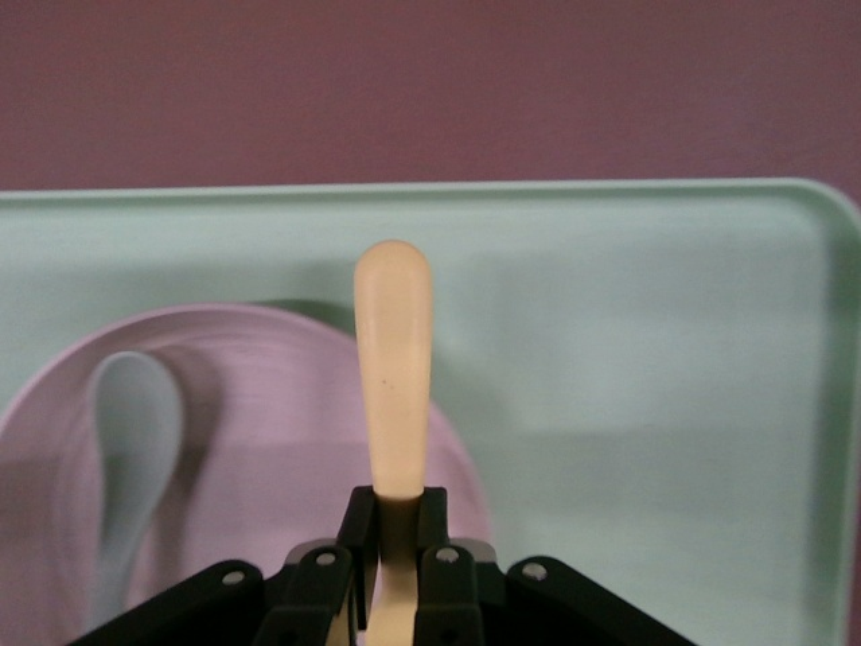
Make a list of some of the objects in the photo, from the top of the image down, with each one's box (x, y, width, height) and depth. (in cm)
- light green tray: [0, 180, 861, 466], 20.9 cm
- pink plate: [0, 304, 490, 342], 21.3 cm
- gray spoon: [86, 351, 98, 280], 20.3 cm

